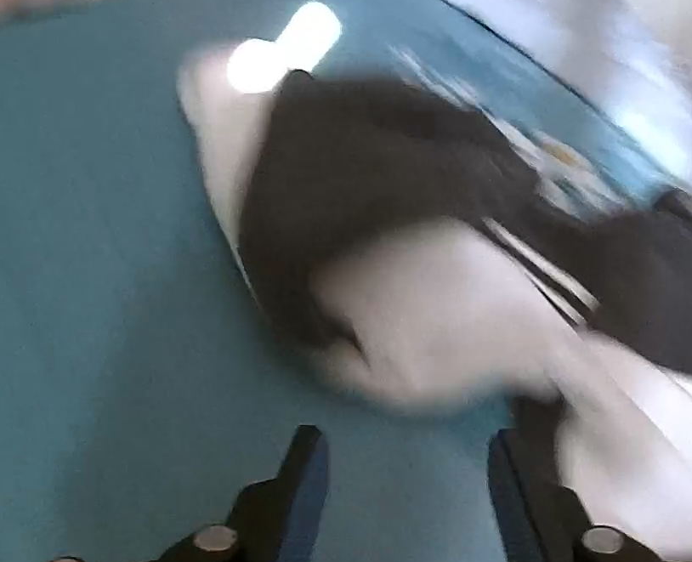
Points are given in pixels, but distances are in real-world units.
The estimated distance from pixel (54, 105) to pixel (362, 533) is 233 mm.
Relative to pixel (531, 474), pixel (86, 375) is further back by 68 mm.
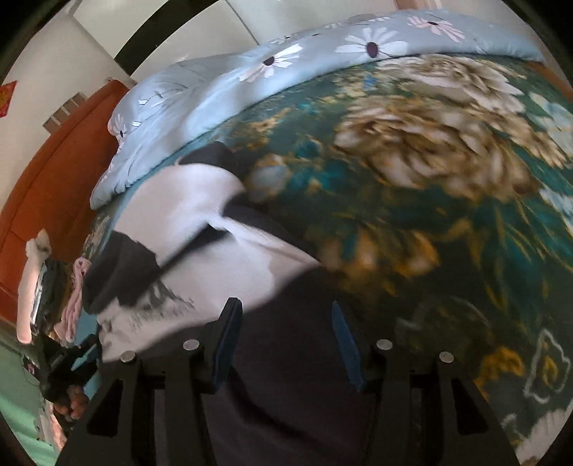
The estimated distance from pixel (282, 343) to pixel (278, 155) is 222 mm.
Relative to pixel (381, 157), pixel (216, 82) is further back by 394 mm.
